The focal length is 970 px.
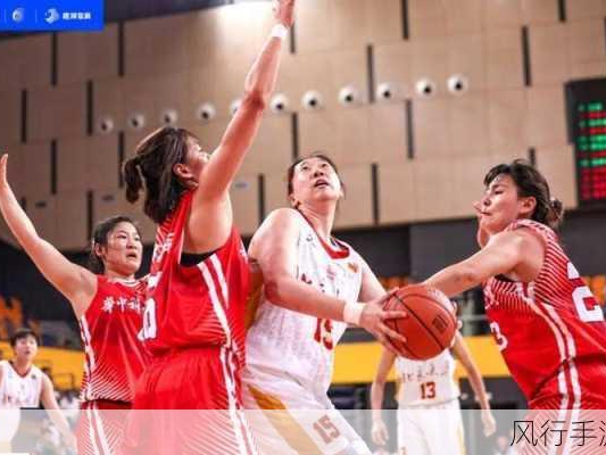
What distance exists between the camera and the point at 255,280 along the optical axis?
3.71m

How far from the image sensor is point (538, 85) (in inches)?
742

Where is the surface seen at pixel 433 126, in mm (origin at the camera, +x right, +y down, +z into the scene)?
(2620, -2016, 19397)

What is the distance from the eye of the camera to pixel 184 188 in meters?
3.47

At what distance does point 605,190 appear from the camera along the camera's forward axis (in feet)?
56.4

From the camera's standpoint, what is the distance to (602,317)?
410 centimetres

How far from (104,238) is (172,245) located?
6.55 feet

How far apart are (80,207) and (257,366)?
728 inches

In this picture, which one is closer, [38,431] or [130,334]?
[130,334]

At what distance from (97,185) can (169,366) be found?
747 inches

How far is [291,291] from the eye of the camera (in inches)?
137

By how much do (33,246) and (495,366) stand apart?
484 inches

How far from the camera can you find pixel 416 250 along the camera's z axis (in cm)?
1940

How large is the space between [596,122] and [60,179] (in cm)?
1182

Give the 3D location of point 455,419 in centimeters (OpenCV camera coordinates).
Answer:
(134, 168, 849)

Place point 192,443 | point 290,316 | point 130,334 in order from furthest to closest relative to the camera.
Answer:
1. point 130,334
2. point 290,316
3. point 192,443

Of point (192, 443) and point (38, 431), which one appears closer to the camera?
point (192, 443)

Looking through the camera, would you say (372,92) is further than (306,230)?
Yes

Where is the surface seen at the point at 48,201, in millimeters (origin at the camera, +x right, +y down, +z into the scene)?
(-5736, -576, 21886)

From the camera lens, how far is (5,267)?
21379 millimetres

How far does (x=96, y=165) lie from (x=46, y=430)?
38.2 ft

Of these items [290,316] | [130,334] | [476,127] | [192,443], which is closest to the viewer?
[192,443]

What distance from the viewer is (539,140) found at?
1867 cm
